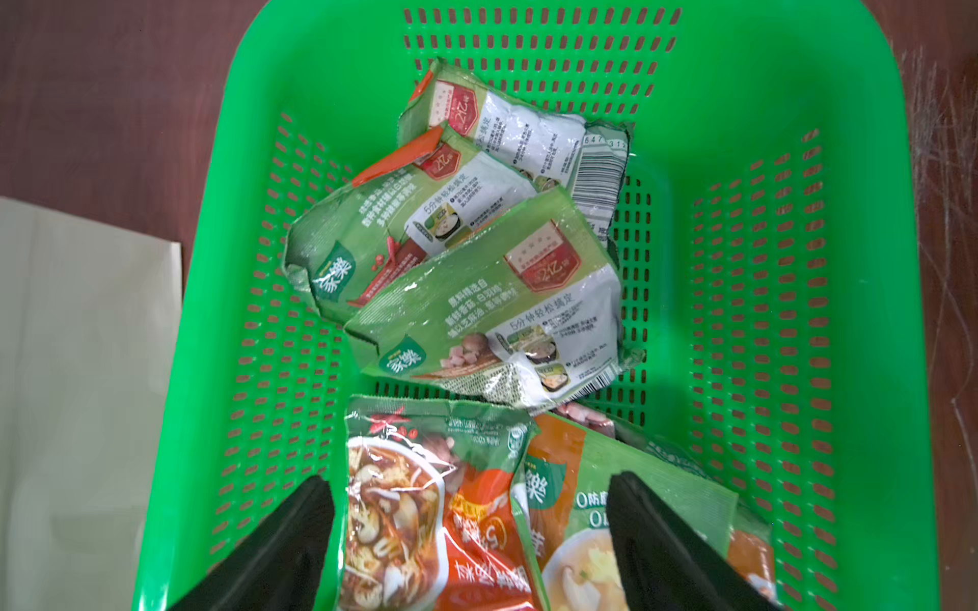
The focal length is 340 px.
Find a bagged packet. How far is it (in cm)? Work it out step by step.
Pixel: (568, 151)
Edges: (418, 86), (620, 188)
Size in pixels = √((620 − 418)² + (188 − 86)²) = 226 px
Real size ≈ 12.1 cm
Distance from the camera = focal length × real size ÷ size in pixels = 340 × 12.1 ÷ 226 = 18.2 cm
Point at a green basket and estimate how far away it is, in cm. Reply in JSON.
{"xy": [765, 236], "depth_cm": 15.7}
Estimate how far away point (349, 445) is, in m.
0.21
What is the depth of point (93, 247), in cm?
17.9
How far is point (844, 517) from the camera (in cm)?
11.9
